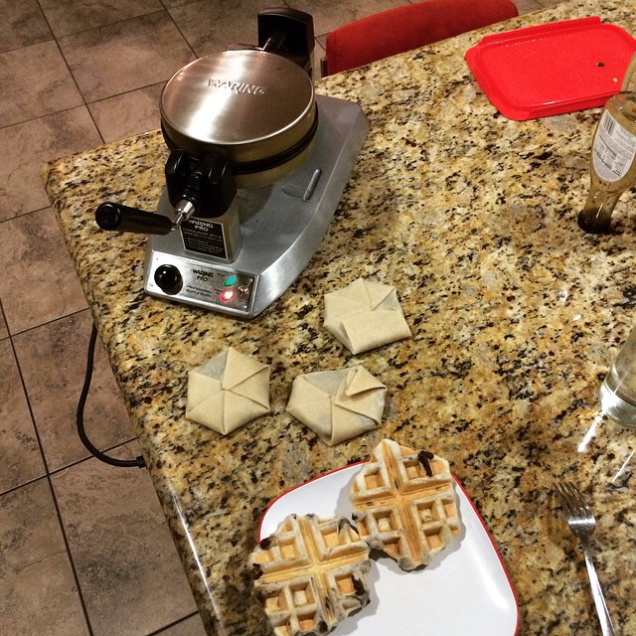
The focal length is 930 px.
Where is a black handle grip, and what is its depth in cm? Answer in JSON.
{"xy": [131, 220], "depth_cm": 98.0}
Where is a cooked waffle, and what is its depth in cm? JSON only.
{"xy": [405, 504], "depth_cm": 98.3}
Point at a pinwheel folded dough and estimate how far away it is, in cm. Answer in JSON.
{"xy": [338, 402], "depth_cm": 107.1}
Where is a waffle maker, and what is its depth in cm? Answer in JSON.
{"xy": [244, 173], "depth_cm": 107.0}
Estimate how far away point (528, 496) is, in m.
1.029
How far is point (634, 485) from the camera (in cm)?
103.5
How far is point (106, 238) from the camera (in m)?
1.234
